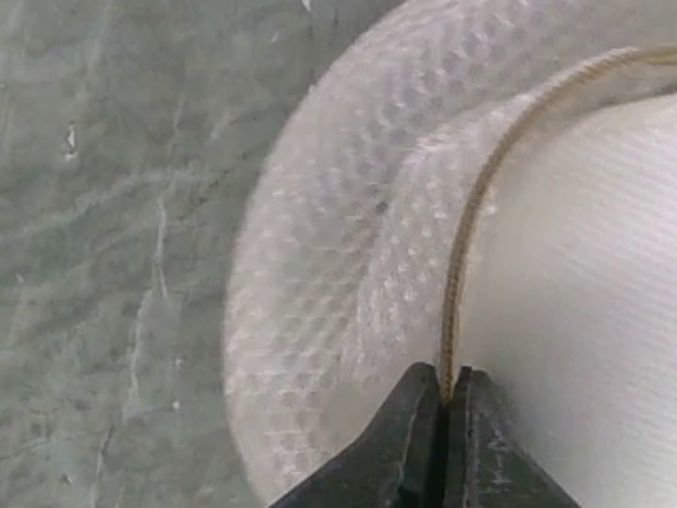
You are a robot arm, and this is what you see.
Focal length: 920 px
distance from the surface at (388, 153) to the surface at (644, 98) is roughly 4.7 centimeters
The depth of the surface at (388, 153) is 16.6 centimeters.
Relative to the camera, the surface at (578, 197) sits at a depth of 13.8 centimeters.
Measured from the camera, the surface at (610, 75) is 14.6 centimeters away.
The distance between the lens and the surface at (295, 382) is 17.6 centimeters.
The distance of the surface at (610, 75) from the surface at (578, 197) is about 2.3 centimeters.
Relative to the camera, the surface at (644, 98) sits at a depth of 14.0 centimeters.
